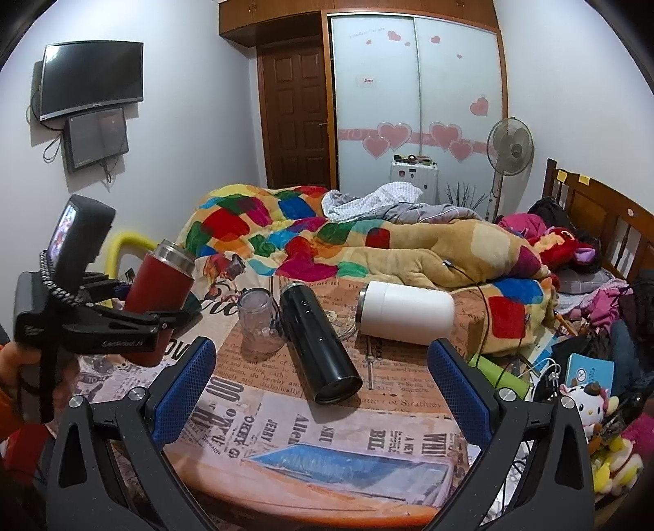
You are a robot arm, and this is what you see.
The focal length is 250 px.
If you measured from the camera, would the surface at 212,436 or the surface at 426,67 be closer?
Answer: The surface at 212,436.
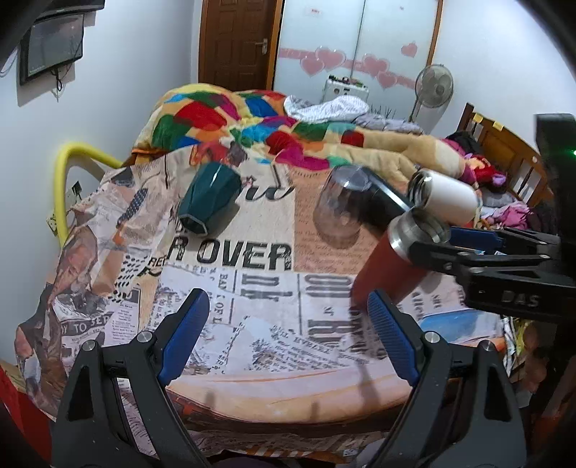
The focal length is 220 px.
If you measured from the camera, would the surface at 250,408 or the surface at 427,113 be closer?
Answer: The surface at 250,408.
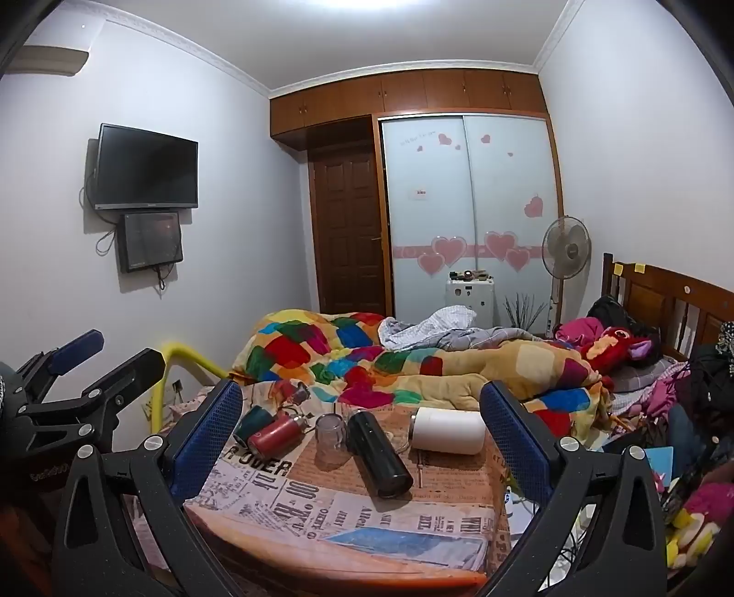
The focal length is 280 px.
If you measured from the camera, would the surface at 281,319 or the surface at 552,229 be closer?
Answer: The surface at 281,319.
